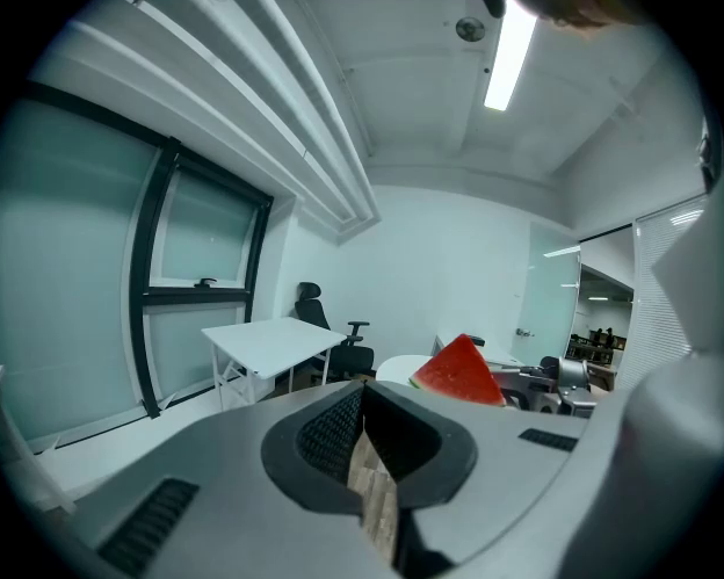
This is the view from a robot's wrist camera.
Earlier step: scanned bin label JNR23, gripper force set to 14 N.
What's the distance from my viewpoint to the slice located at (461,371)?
0.14 meters
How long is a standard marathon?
A standard marathon is about 42.2 kilometres long.
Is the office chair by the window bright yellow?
No, the office chair near the window is black.
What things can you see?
I can see a gripper, a red wedge that looks like watermelon, white tables, a black office chair, a dark-framed window, a ceiling light and a glass door.
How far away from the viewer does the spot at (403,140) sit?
2.08 meters
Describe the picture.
A wide-angle view over a grey gripper shows a white office room with tables, a black chair, frosted windows and a red watermelon-like wedge.
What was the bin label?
JNR23
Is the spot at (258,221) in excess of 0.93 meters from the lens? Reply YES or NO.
YES
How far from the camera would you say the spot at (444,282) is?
1.92 meters
